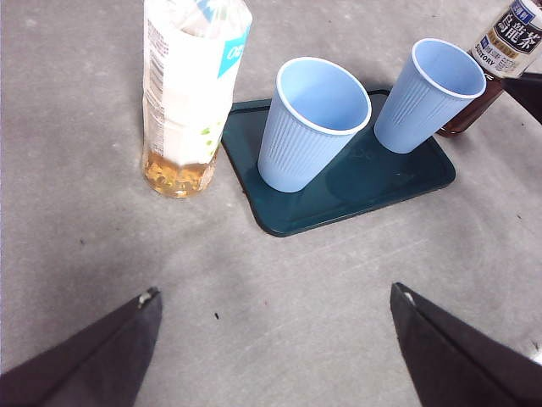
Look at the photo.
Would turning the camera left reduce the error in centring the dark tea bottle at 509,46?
No.
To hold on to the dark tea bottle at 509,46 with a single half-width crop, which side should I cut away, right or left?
Left.
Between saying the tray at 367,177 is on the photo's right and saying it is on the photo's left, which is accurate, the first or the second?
The first.
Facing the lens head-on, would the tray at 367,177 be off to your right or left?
Left.
